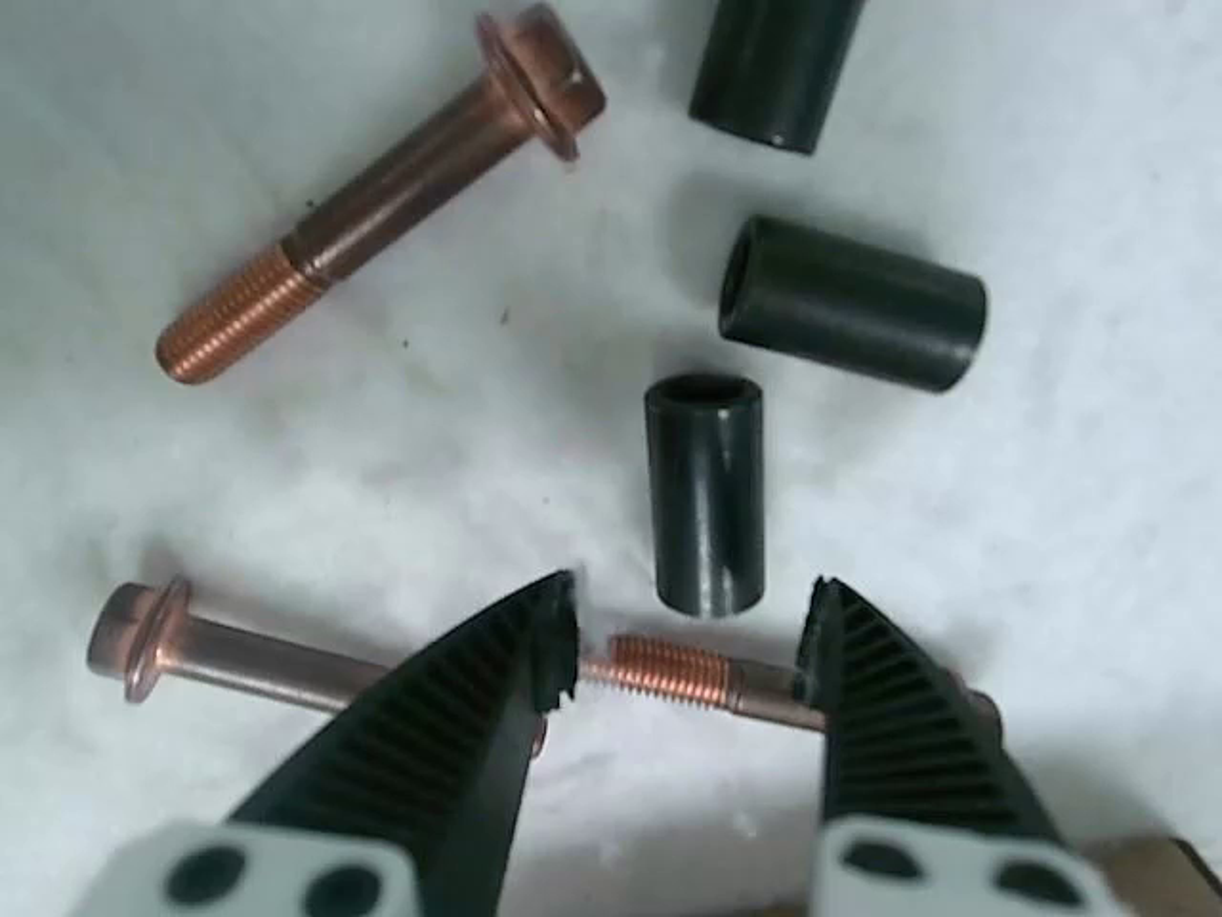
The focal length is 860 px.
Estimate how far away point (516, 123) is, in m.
0.114
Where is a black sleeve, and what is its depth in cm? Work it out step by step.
Pixel: (705, 493)
Endpoints: (703, 373), (706, 617)
Apparent size = sqrt((706 - 703)**2 + (617 - 373)**2) = 244 px
Real size ~ 3.8 cm
Distance from the camera = focal length * real size / apparent size = 860 * 3.8 / 244 = 13.4 cm
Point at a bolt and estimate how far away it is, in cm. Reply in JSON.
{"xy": [657, 671], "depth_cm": 14.7}
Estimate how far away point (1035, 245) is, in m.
0.134
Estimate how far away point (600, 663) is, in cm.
15.0
